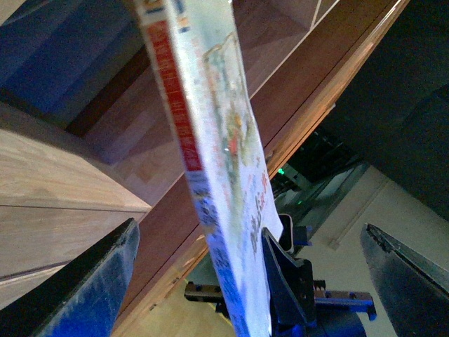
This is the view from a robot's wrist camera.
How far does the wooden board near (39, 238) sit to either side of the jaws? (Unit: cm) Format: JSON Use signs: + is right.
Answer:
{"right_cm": -28.9}
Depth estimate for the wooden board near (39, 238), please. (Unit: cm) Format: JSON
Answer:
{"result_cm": 42.2}
